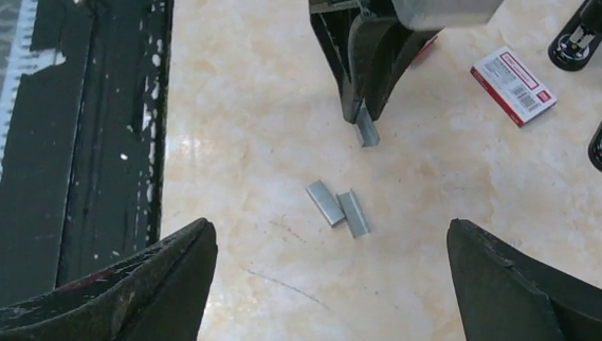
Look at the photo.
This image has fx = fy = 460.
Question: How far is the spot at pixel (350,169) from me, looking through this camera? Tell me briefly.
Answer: Roughly 36.6 cm.

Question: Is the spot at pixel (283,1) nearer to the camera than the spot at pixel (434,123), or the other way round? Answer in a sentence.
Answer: The spot at pixel (434,123) is nearer the lens.

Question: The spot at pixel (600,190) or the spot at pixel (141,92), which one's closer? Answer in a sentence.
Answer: Pretty sure it's the spot at pixel (600,190).

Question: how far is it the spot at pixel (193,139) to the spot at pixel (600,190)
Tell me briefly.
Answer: Just about 33.4 cm.

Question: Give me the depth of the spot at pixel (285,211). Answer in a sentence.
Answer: Its depth is about 35.6 cm.

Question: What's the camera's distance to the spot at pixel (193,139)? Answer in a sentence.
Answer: Its depth is about 38.4 cm.

